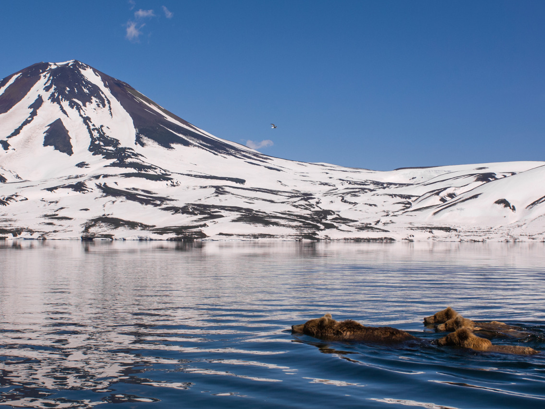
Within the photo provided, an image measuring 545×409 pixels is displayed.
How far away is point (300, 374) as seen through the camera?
15.7 meters

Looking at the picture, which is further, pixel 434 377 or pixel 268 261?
pixel 268 261

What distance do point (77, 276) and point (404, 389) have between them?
3902 cm

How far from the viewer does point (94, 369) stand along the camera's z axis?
15.9 m

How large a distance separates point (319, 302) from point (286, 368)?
50.8 ft

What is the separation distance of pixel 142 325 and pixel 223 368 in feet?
27.8

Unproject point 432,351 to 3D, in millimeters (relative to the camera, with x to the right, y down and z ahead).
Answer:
(5244, 4855, 18125)

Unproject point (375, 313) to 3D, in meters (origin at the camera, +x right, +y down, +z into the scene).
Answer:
(5.23, 5.55, 27.86)

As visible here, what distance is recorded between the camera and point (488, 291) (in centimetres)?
3813

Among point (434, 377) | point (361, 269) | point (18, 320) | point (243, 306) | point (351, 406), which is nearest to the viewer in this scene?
point (351, 406)

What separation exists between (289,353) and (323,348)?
4.71 feet

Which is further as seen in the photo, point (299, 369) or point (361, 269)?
point (361, 269)

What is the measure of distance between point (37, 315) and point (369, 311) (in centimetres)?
1664

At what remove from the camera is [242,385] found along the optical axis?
1448 cm

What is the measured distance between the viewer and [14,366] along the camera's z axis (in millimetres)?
16169

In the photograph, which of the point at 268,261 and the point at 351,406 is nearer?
the point at 351,406

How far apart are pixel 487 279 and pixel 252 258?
3871cm

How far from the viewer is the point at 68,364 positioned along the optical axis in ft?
54.2

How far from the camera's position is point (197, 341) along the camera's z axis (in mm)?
20553

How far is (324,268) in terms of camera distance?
60437 millimetres

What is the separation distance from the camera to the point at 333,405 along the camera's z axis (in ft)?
42.3

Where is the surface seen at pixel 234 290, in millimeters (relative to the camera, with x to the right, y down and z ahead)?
(-2612, 5940, 37513)

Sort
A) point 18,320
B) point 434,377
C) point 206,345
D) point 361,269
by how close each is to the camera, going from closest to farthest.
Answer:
point 434,377
point 206,345
point 18,320
point 361,269
